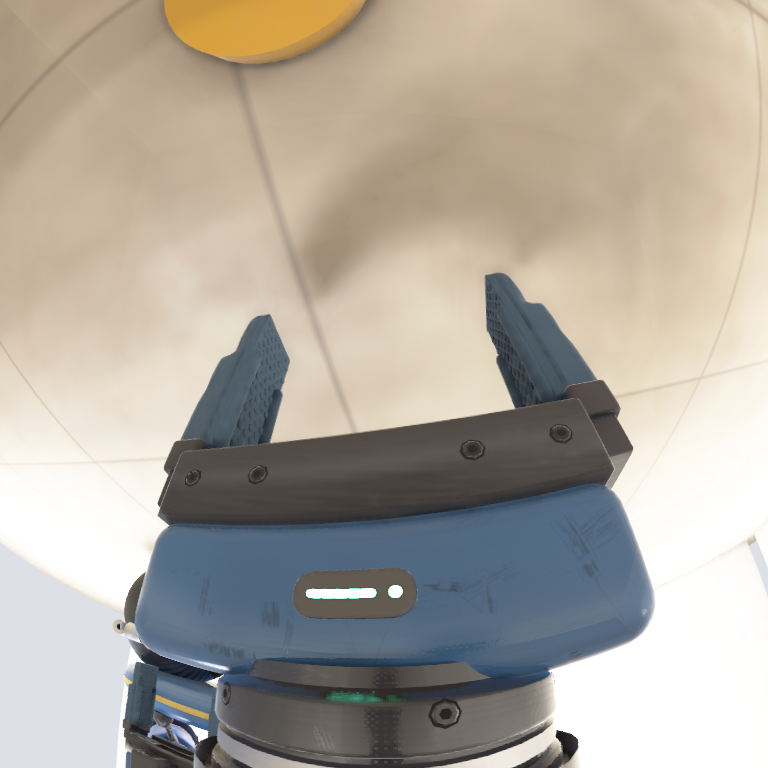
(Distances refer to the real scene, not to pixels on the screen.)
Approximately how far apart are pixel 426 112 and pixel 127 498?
1.628 feet

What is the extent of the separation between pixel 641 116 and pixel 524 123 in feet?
0.237

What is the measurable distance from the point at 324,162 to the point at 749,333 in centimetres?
37.6

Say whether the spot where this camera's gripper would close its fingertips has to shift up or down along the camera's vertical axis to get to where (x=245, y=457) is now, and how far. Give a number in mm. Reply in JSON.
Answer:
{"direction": "down", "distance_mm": 45}

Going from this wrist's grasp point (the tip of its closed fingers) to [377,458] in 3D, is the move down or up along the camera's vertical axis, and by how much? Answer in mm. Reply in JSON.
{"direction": "down", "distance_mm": 43}

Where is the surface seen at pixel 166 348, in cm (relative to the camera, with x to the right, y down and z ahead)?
(-14.5, -2.4, 19.8)

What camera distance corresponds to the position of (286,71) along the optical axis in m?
0.102

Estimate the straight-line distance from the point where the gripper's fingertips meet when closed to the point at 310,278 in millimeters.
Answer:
50

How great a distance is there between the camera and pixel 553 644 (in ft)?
0.109

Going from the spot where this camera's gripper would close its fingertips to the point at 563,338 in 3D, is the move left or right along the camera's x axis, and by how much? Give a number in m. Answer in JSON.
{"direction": "right", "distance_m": 0.057}

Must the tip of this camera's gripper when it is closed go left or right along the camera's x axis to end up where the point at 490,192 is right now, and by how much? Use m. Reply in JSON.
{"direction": "right", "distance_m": 0.053}

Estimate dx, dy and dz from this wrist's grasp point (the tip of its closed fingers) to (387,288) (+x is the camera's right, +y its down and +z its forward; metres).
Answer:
(0.004, -0.022, 0.027)

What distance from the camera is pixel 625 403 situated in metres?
0.241

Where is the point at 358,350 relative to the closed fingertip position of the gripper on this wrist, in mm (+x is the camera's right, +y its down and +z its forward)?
(-13, 9, 53)

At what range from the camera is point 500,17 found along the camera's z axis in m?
0.082

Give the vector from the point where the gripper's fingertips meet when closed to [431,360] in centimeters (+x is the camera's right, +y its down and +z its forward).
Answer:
(3.1, 1.4, 5.9)

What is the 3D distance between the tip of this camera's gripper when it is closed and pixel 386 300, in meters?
0.036

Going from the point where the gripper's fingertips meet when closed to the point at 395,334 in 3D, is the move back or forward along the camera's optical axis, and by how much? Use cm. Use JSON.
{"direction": "forward", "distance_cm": 4.6}

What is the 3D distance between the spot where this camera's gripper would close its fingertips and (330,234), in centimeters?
5.1

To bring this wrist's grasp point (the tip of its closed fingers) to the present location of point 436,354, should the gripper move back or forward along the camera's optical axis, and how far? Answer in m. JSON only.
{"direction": "forward", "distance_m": 0.056}
